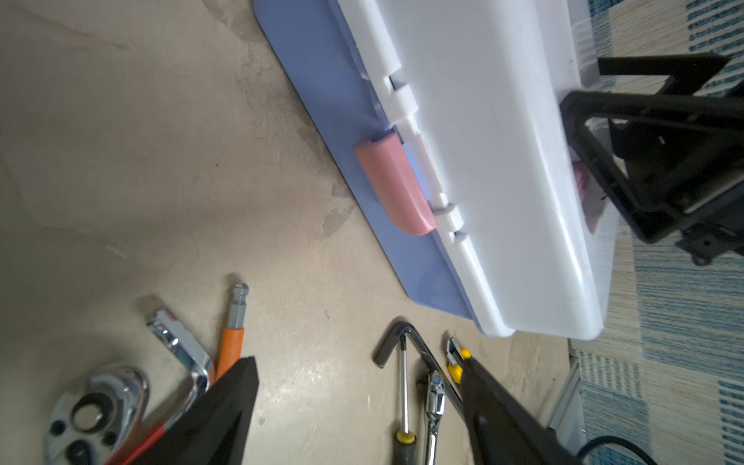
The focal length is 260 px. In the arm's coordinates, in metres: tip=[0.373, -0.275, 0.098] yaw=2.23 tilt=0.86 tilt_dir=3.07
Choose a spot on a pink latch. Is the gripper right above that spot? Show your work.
Pink latch: pixel (394, 185)
Spot straight below the gripper: (271, 331)
Error right in the picture ≈ 0.033 m
Error up in the picture ≈ 0.075 m
Picture right, in the arm's axes = (cos(yaw), sin(yaw)) = (cos(2.23), sin(2.23)) = (-0.612, 0.790)
Picture up, in the arm's axes = (-sin(yaw), cos(yaw)) = (-0.790, -0.612)
Move = error right × picture right + error up × picture up = 0.033 × (-0.612, 0.790) + 0.075 × (-0.790, -0.612) = (-0.079, -0.020) m
Target = tip + move = (0.373, -0.275) + (-0.079, -0.020) = (0.294, -0.295) m
Distance to move = √((-0.079)² + (-0.020)²) = 0.081 m
Lined up (within 0.02 m)? 0.081 ≥ 0.02, so no
